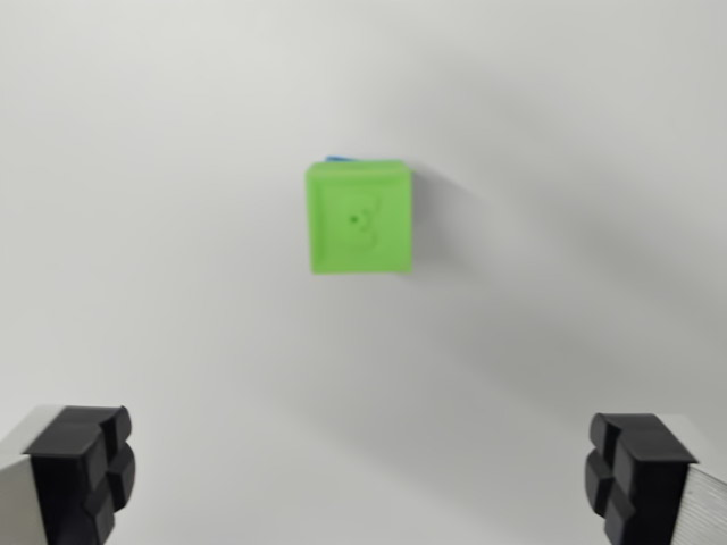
Prompt: Where along the depth axis is the spot at pixel (55, 288), counting from the camera? No need to be exact.
Response: 16 inches.

Prompt: Give the pixel coordinates of a green plastic cube. Don't guess: give "absent" if it isn't shown.
Response: (359, 216)

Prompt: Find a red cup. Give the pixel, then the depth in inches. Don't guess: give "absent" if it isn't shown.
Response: absent

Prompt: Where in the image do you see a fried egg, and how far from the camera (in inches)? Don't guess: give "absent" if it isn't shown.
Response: absent

Prompt: What depth does the camera see the spot at pixel (207, 527) at? No need to be exact.
Response: 19 inches.

